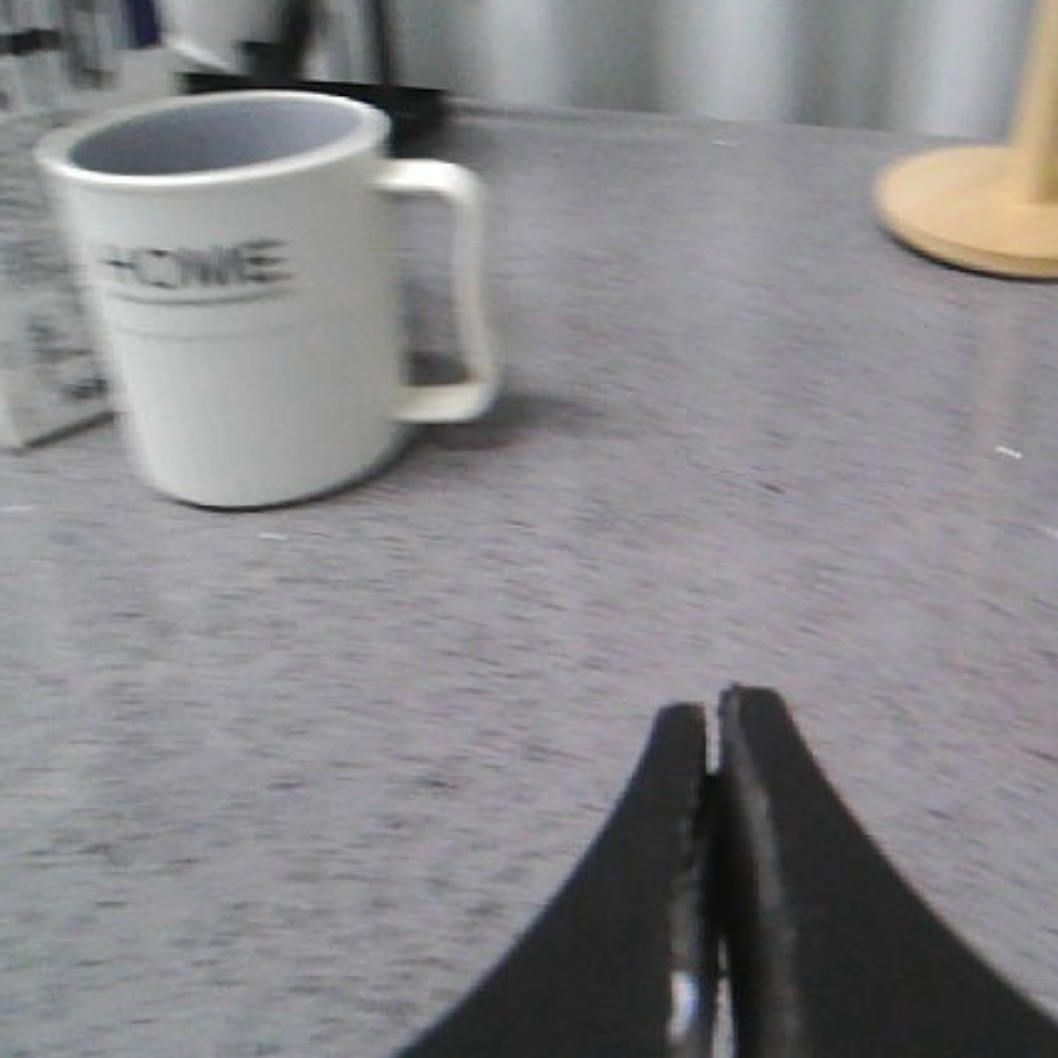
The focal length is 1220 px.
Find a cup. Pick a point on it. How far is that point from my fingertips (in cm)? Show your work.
Where the fingertips would meet: at (730, 789), depth ≈ 11.7 cm
Cup: at (224, 216), depth ≈ 29.6 cm
Ahead = object depth − fingertip depth = 29.6 − 11.7 = 17.9 cm
Right of the fingertips ≈ -11.7 cm
Down from the fingertips ≈ -8.9 cm
Distance = √(ahead² + right² + down²) = √(17.9² + (-11.7)² + (-8.9)²) = 23.2 cm
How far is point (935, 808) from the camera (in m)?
0.249
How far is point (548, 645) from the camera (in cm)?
29.3
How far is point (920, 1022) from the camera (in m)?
0.065
